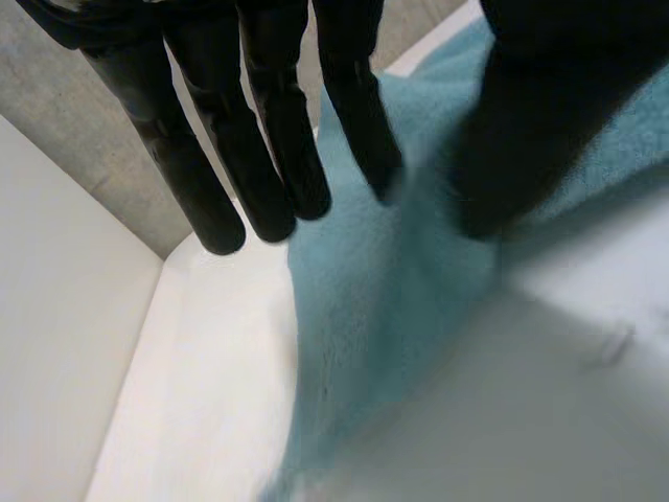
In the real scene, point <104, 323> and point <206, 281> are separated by 105 millimetres, point to point.
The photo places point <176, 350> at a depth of 327 millimetres.
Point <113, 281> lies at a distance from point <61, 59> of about 307 millimetres.
